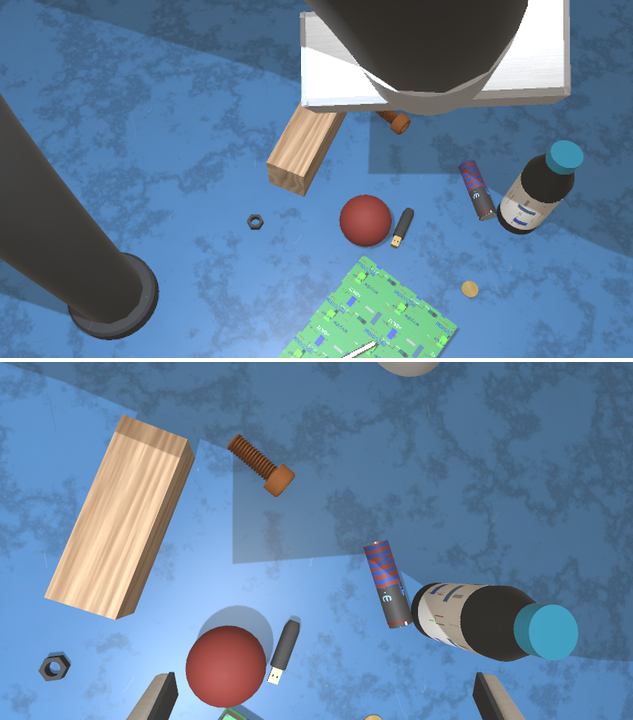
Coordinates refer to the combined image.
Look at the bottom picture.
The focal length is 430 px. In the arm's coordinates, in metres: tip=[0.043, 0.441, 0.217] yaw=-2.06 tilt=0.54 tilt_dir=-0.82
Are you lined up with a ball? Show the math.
Ball: pixel (225, 666)
Where the gripper would land: (272, 615)
Error right in the image ≈ -0.035 m
Error up in the image ≈ -0.028 m
Image right, in the arm's axes = (cos(yaw), sin(yaw)) = (cos(-2.06), sin(-2.06)) = (-0.470, -0.883)
Image up, in the arm's axes = (-sin(yaw), cos(yaw)) = (0.883, -0.470)
Move = error right * image right + error up * image up = -0.035 * (-0.470, -0.883) + (-0.028) * (0.883, -0.470) = (-0.008, 0.044) m
New position = tip + move = (0.043, 0.441) + (-0.008, 0.044) = (0.035, 0.485) m
Length of the move = sqrt((-0.008)^2 + 0.044^2) = 0.045 m
Lined up (within 0.02 m)? 0.045 >= 0.02, so no
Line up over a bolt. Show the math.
Bolt: pixel (262, 465)
Where the gripper would land: (272, 615)
Error right in the image ≈ -0.009 m
Error up in the image ≈ 0.117 m
Image right, in the arm's axes = (cos(yaw), sin(yaw)) = (cos(-2.06), sin(-2.06)) = (-0.470, -0.883)
Image up, in the arm's axes = (-sin(yaw), cos(yaw)) = (0.883, -0.470)
Move = error right * image right + error up * image up = -0.009 * (-0.470, -0.883) + 0.117 * (0.883, -0.470) = (0.108, -0.047) m
New position = tip + move = (0.043, 0.441) + (0.108, -0.047) = (0.151, 0.394) m
Length of the move = sqrt(0.108^2 + (-0.047)^2) = 0.118 m
Lined up before moving (within 0.02 m)? 0.118 >= 0.02, so no
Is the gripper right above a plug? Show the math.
Plug: pixel (284, 650)
Where the gripper would land: (272, 615)
Error right in the image ≈ 0.007 m
Error up in the image ≈ -0.027 m
Image right, in the arm's axes = (cos(yaw), sin(yaw)) = (cos(-2.06), sin(-2.06)) = (-0.470, -0.883)
Image up, in the arm's axes = (-sin(yaw), cos(yaw)) = (0.883, -0.470)
Move = error right * image right + error up * image up = 0.007 * (-0.470, -0.883) + (-0.027) * (0.883, -0.470) = (-0.027, 0.007) m
New position = tip + move = (0.043, 0.441) + (-0.027, 0.007) = (0.016, 0.448) m
Length of the move = sqrt((-0.027)^2 + 0.007^2) = 0.028 m
Lined up (within 0.02 m)? 0.028 >= 0.02, so no
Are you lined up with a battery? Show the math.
Battery: pixel (388, 584)
Where the gripper would land: (272, 615)
Error right in the image ≈ 0.091 m
Error up in the image ≈ 0.023 m
Image right, in the arm's axes = (cos(yaw), sin(yaw)) = (cos(-2.06), sin(-2.06)) = (-0.470, -0.883)
Image up, in the arm's axes = (-sin(yaw), cos(yaw)) = (0.883, -0.470)
Move = error right * image right + error up * image up = 0.091 * (-0.470, -0.883) + 0.023 * (0.883, -0.470) = (-0.022, -0.091) m
New position = tip + move = (0.043, 0.441) + (-0.022, -0.091) = (0.021, 0.350) m
Length of the move = sqrt((-0.022)^2 + (-0.091)^2) = 0.094 m
Lined up (within 0.02 m)? 0.094 >= 0.02, so no
